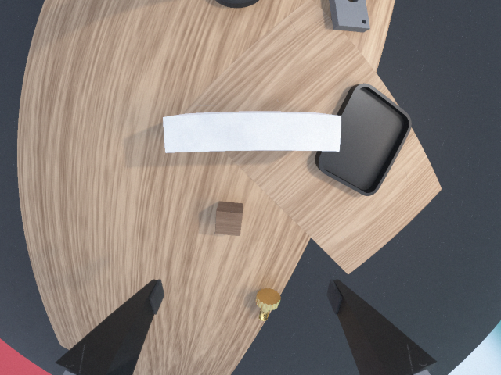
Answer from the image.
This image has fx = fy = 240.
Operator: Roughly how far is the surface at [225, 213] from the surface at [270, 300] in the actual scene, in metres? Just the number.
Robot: 0.204
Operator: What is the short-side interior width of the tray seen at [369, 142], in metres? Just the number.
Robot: 0.113
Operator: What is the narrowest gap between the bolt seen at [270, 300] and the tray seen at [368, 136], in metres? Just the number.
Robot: 0.248
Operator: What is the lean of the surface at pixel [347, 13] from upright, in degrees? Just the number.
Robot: 90
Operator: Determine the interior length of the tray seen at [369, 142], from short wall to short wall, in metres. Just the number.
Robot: 0.147
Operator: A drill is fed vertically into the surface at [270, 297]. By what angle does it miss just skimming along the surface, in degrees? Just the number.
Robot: 0
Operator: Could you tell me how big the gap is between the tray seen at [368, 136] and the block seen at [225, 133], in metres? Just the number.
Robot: 0.012
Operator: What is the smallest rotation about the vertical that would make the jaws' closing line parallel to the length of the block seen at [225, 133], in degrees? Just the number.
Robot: 1
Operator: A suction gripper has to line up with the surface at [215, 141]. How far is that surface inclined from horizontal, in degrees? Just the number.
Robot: 0
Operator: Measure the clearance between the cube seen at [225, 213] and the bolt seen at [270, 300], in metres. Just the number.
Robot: 0.149
